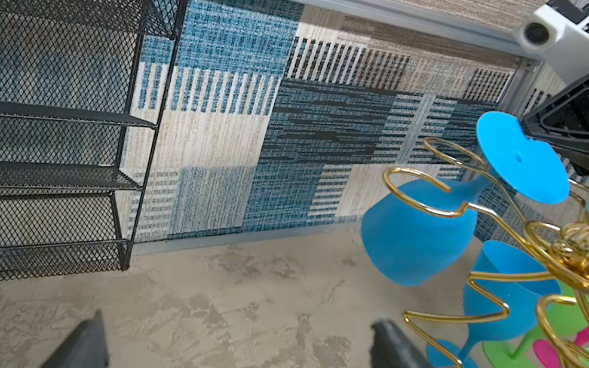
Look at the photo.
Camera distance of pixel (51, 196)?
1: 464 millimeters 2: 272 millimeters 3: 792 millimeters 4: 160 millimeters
1: 464 millimeters
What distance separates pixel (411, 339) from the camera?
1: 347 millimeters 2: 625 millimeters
2: 625 millimeters
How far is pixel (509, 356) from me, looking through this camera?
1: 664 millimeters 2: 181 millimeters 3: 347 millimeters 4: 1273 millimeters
1: 664 millimeters
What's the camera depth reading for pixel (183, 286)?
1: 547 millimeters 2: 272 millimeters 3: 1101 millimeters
1: 547 millimeters
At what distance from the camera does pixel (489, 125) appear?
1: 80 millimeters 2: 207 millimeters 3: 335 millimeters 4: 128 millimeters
3: 335 millimeters
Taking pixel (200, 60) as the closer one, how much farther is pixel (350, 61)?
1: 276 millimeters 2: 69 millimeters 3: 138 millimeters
3: 138 millimeters
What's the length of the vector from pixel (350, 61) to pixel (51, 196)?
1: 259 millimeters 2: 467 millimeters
2: 467 millimeters
